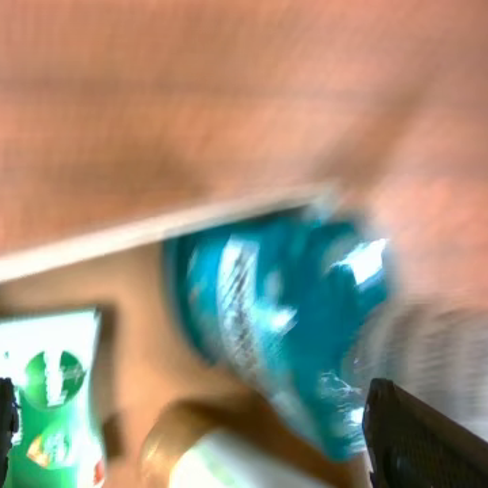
The remaining forward travel before the fingers are even with the green tube at pixel (x=50, y=387) is 7.7 centimeters.
To be in line with the green tube at pixel (x=50, y=387), the fingertips should slide 6.3 centimeters left.
